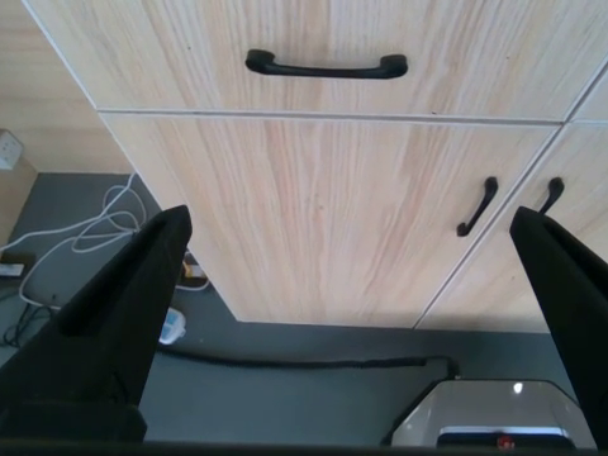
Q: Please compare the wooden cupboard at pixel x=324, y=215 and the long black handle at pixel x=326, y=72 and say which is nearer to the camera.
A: long black handle
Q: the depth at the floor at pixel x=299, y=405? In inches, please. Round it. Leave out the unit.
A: 39
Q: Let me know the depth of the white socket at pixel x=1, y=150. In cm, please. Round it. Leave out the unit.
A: 115
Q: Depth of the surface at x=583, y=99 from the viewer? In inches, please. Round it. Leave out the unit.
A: 14
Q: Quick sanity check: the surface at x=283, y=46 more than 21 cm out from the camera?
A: yes
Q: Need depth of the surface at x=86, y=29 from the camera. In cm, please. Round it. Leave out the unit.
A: 33
